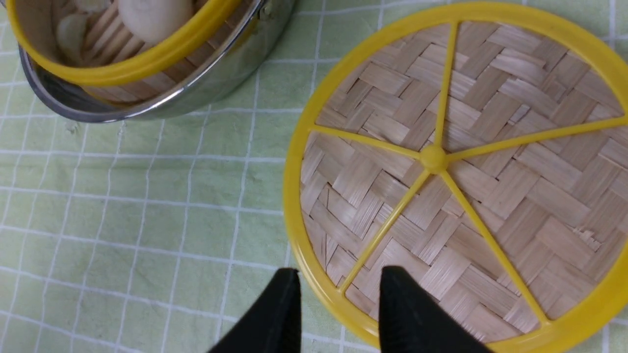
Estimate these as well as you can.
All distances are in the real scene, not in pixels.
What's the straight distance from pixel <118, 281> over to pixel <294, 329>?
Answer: 13.7 in.
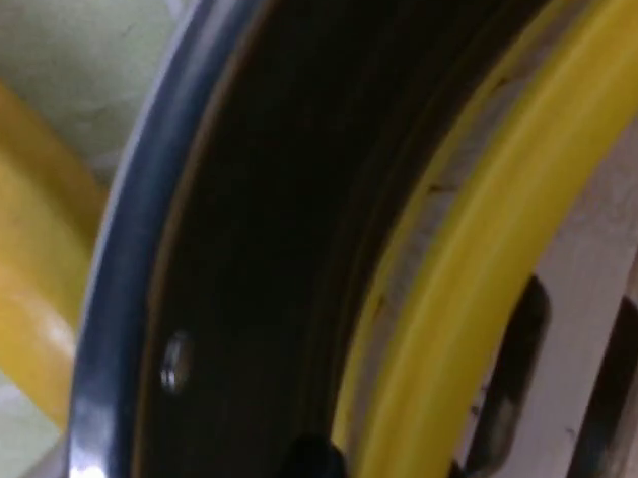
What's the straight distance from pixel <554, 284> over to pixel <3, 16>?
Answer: 4.6 in.
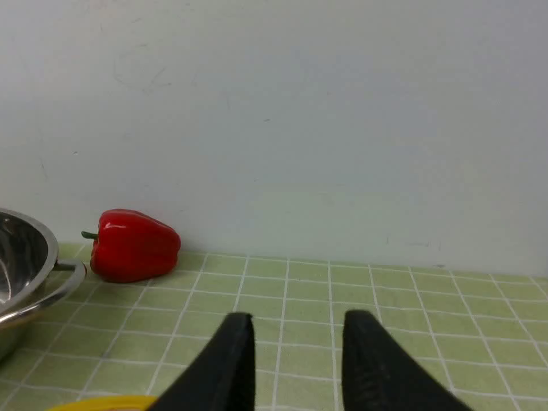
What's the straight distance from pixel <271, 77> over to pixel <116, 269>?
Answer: 9.9 in.
